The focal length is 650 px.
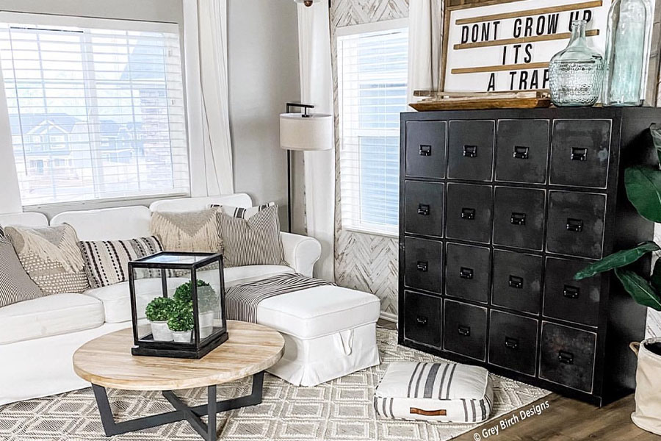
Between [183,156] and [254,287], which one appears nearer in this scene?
[254,287]

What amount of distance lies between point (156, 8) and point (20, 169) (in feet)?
4.49

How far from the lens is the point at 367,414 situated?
9.84 ft

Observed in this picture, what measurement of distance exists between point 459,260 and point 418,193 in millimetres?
444

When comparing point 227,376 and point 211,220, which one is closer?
point 227,376

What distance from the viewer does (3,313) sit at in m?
3.11

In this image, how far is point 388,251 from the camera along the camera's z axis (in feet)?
14.7

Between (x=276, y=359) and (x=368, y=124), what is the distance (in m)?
2.24

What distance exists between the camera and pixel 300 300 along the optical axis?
339cm

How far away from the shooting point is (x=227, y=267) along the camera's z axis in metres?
4.08

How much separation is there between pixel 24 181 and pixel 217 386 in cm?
178

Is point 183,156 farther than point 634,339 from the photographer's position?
Yes

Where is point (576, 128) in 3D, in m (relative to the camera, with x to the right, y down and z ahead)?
(1.10, -0.41, 2.91)

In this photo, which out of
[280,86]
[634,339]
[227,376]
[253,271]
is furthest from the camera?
[280,86]

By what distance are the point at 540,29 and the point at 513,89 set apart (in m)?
0.33

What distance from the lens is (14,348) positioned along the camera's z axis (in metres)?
3.09

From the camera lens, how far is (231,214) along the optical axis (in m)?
4.28

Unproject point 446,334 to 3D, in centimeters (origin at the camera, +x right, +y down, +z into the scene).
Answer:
(64, 63, 360)

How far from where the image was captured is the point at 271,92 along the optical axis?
4918mm

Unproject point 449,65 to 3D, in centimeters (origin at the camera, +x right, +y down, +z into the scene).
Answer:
(71, -93, 390)

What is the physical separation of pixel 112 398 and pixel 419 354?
1.67 meters

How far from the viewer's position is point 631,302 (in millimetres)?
3109

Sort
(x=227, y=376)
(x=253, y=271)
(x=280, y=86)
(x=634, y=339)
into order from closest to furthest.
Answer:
(x=227, y=376), (x=634, y=339), (x=253, y=271), (x=280, y=86)
